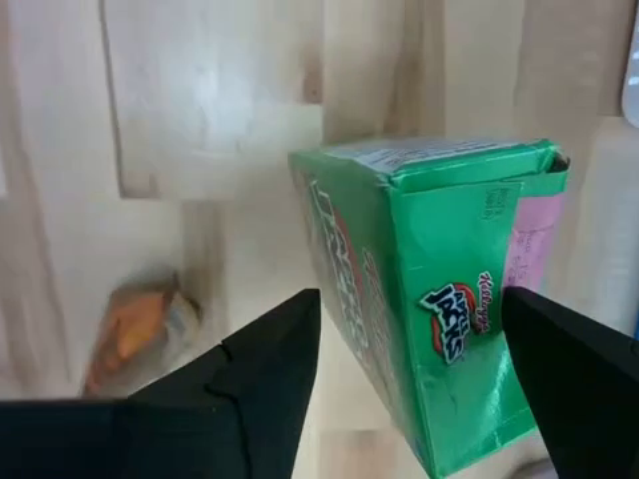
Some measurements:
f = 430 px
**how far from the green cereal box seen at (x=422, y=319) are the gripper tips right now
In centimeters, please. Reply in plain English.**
The straight-line distance between the gripper tips and the green cereal box seen at (x=422, y=319) is 1.7 centimeters.

